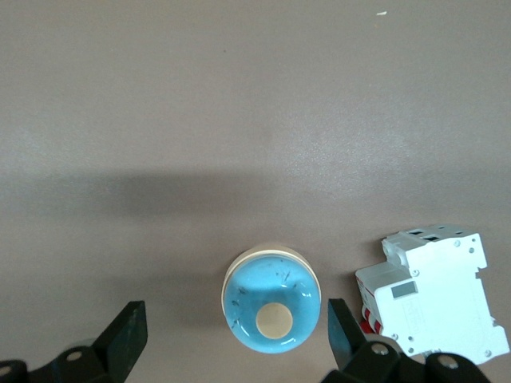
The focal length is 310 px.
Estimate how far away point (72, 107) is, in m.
0.198
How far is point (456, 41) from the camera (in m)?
0.196
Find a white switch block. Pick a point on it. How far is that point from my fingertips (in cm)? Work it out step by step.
Where the fingertips would meet: at (237, 305), depth ≈ 16.4 cm
White switch block: at (432, 290), depth ≈ 17.2 cm
Forward = object depth - fingertip depth = 17.2 - 16.4 = 0.8 cm
Right of the fingertips ≈ 10.9 cm
Down from the fingertips ≈ -0.5 cm
Distance = √(forward² + right² + down²) = √(0.8² + 10.9² + (-0.5)²) = 10.9 cm
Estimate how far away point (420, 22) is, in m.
0.195
